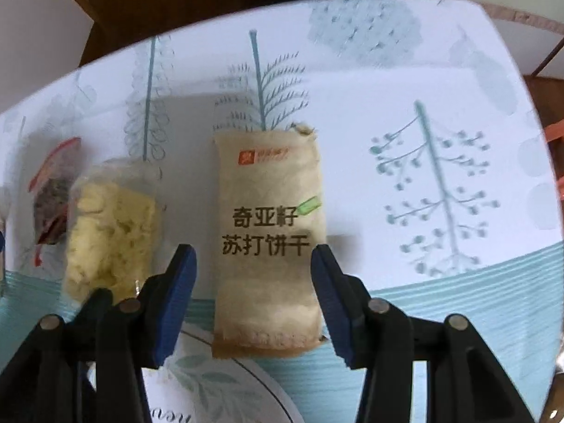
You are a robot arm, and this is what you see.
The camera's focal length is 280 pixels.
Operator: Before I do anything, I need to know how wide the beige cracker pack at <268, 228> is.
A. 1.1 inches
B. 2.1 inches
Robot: B
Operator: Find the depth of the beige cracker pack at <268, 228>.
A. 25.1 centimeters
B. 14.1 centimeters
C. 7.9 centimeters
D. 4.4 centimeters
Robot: B
